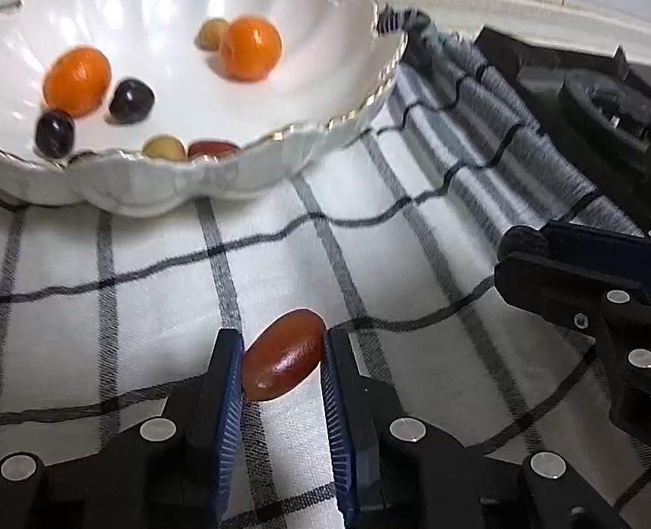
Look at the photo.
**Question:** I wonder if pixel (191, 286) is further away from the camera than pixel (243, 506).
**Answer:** Yes.

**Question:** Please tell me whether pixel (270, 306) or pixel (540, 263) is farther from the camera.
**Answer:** Pixel (270, 306).

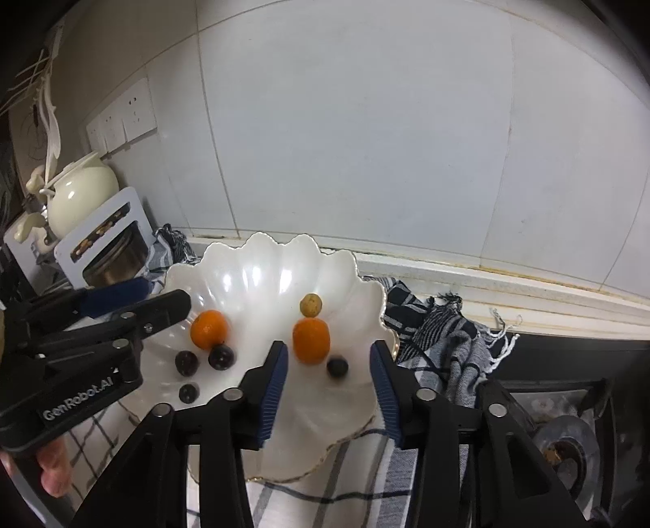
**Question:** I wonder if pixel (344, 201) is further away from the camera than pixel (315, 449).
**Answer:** Yes.

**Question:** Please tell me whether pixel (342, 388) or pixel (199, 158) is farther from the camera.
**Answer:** Pixel (199, 158).

